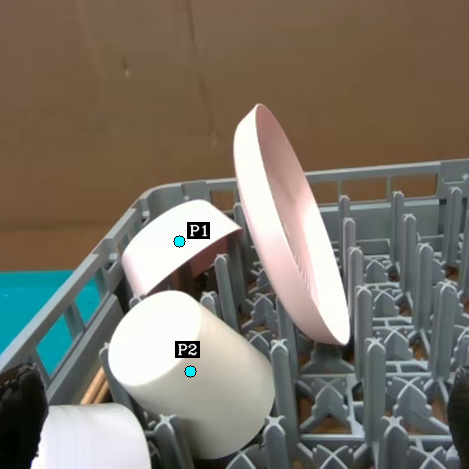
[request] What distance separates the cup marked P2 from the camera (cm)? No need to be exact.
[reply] 21 cm.
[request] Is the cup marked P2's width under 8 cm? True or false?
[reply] True.
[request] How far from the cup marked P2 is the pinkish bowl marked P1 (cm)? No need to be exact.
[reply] 15 cm.
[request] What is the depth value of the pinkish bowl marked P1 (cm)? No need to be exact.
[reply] 35 cm.
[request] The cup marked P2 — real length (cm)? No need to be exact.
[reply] 10 cm.
